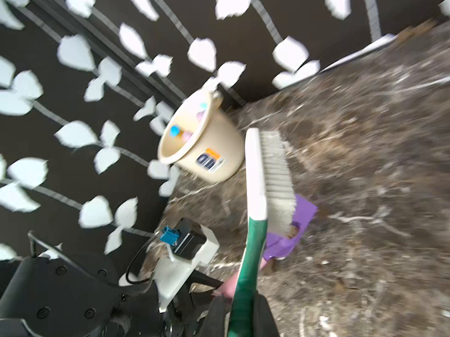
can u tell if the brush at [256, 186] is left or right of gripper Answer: Right.
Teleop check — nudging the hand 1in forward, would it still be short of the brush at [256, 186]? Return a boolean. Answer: True
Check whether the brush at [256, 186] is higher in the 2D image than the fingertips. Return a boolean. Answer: True.
